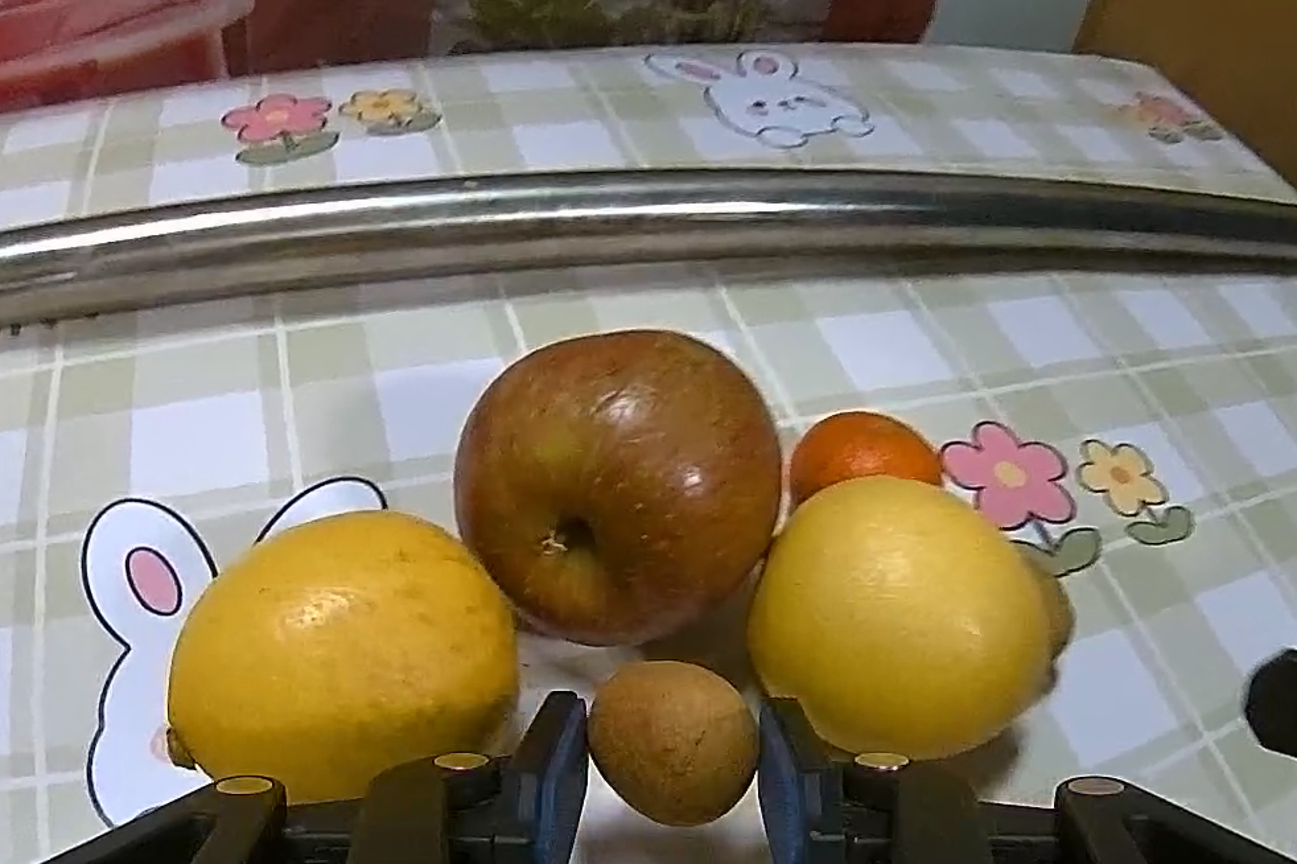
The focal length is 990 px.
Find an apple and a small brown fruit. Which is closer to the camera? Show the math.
Apple: pixel (618, 482), depth ~ 17.8 cm
Small brown fruit: pixel (671, 740), depth ~ 13.8 cm
Depths: 13.8 < 17.8
Answer: small brown fruit
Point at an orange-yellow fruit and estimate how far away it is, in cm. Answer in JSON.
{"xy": [340, 642], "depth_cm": 14.9}
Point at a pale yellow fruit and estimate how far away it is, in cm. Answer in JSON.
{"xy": [896, 613], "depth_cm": 17.5}
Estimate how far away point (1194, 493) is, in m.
0.281
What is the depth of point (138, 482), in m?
0.218
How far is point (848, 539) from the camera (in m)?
0.182
